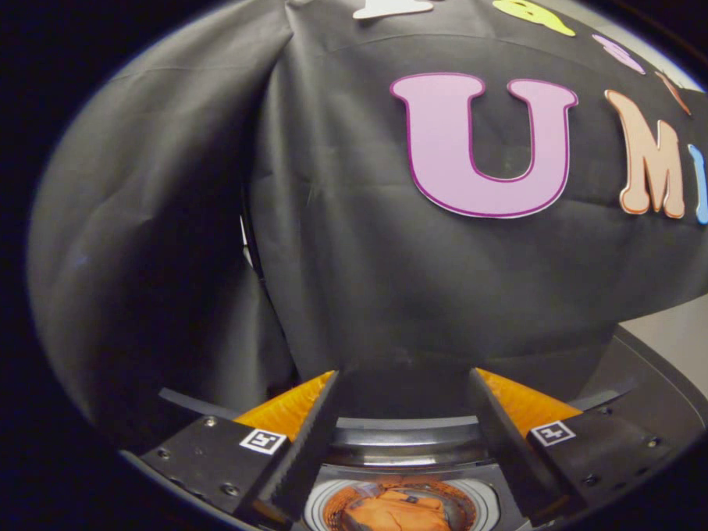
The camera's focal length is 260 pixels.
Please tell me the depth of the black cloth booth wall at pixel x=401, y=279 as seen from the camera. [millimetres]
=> Roughly 316 millimetres.
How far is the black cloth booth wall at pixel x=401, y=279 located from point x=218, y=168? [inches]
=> About 12 inches.
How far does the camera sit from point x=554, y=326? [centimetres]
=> I'd say 28 centimetres.
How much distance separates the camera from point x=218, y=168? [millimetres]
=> Looks like 275 millimetres.
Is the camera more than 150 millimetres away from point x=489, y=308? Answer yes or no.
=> Yes
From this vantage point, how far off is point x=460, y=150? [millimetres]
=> Its depth is about 243 millimetres.
